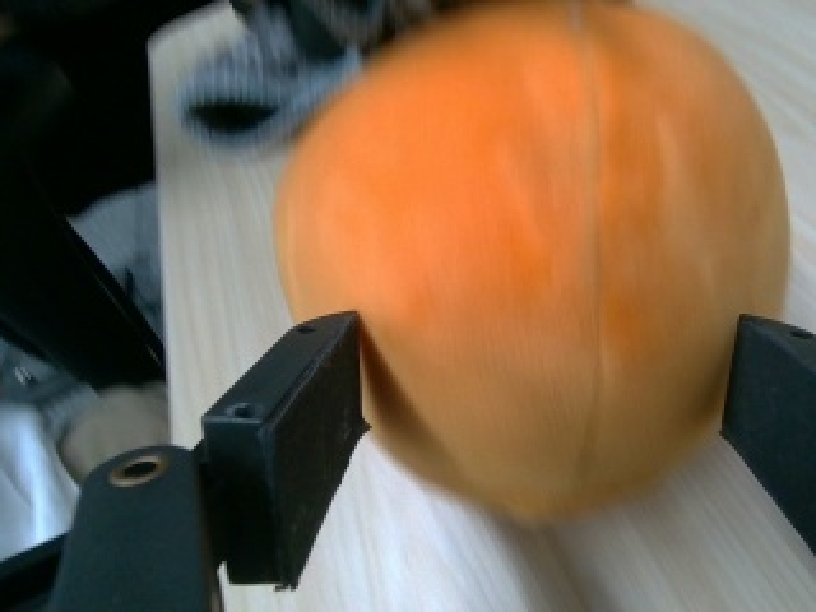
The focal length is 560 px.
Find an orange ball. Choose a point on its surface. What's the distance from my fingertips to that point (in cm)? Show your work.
Where the fingertips would meet: at (533, 338), depth ≈ 11.2 cm
Orange ball: at (536, 240), depth ≈ 9.0 cm
Ahead = object depth - fingertip depth = 9.0 - 11.2 = -2.2 cm
Right of the fingertips ≈ -0.1 cm
Down from the fingertips ≈ -1.7 cm
Total distance = √(ahead² + right² + down²) = √((-2.2)² + (-0.1)² + (-1.7)²) = 2.8 cm
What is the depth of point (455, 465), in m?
0.10
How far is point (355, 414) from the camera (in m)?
0.10
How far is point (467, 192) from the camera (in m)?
0.10
